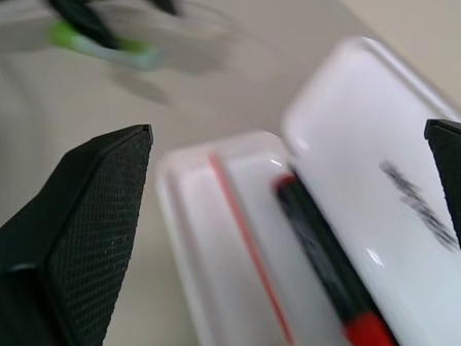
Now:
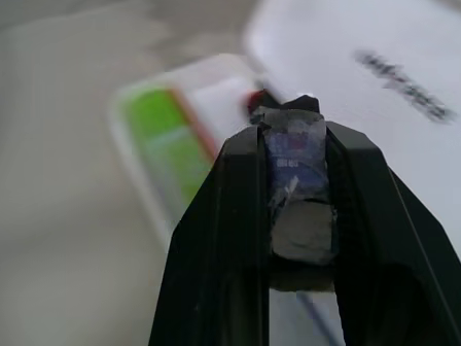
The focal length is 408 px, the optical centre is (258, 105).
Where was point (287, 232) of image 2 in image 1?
out of view
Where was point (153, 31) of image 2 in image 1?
[202, 94]
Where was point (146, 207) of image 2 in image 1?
[180, 270]
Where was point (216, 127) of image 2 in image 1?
[249, 203]
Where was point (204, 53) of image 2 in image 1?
[244, 123]
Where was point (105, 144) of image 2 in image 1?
[150, 202]
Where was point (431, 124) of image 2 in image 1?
[438, 245]
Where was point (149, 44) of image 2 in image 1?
[197, 107]
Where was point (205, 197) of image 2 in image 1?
on the gripper
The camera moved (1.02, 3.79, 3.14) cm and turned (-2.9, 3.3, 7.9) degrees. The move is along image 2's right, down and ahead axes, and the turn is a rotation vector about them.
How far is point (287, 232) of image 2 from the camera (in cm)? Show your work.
In image 1: out of view, so can't triangulate
Depth by eye ~ 7.2 cm
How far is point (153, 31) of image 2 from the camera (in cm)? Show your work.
In image 1: (202, 94)
Lens distortion: small
Corrected for the turn = (202, 94) rotated by (2.9, -3.3, -7.9) degrees = (175, 83)
Shift in y = 83 - 31 = 52 px
Pixels from centre = 83 - 105 = -22 px
Depth = (focal length * move down - pixels from centre * move ahead) / shift = (408 * 3.79 - (-22) * 3.14) / 52 = (1546.32 - (-69.08)) / 52 = 1615.4 / 52 = 31.1 cm
